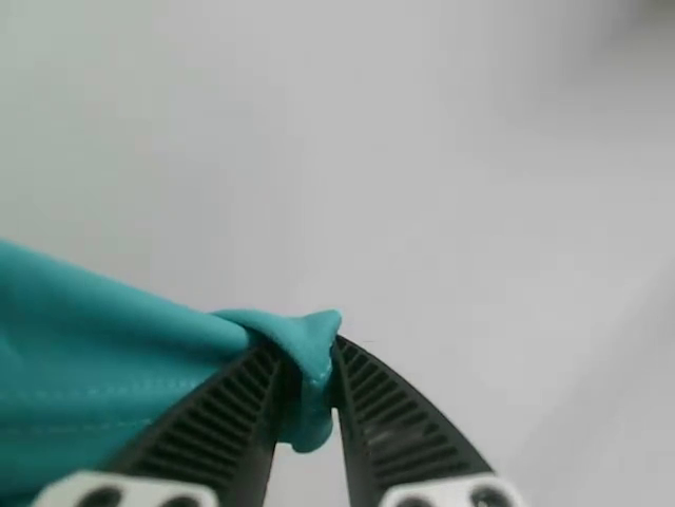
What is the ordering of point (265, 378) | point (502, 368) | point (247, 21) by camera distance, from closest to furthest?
point (265, 378) < point (247, 21) < point (502, 368)

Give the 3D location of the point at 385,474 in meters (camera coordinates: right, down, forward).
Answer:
(0.006, 0.038, 0.082)

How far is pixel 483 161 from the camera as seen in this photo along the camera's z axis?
0.32 m

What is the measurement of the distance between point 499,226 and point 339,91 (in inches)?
5.46

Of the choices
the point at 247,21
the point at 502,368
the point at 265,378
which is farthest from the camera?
the point at 502,368

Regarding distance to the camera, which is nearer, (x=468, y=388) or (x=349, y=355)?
(x=349, y=355)

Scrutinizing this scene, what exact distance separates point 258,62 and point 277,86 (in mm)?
17

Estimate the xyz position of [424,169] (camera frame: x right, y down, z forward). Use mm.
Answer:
(51, -56, 315)

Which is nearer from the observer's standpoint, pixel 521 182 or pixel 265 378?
pixel 265 378

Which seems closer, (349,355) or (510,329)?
(349,355)

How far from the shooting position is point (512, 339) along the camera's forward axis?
32.1cm

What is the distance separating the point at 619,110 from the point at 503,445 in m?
0.24

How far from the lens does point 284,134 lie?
300 mm

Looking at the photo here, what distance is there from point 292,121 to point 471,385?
0.21 meters

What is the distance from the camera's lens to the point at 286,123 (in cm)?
30.0

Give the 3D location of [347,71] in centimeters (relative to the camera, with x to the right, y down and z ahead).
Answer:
(0.0, -11.6, 30.2)

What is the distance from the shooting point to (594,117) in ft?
1.07

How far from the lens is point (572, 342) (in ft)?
1.06

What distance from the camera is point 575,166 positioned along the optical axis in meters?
0.33

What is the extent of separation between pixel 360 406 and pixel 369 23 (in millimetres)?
268

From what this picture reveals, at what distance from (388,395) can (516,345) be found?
0.24m

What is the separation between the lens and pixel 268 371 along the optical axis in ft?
0.38

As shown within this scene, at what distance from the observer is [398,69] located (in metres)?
0.31
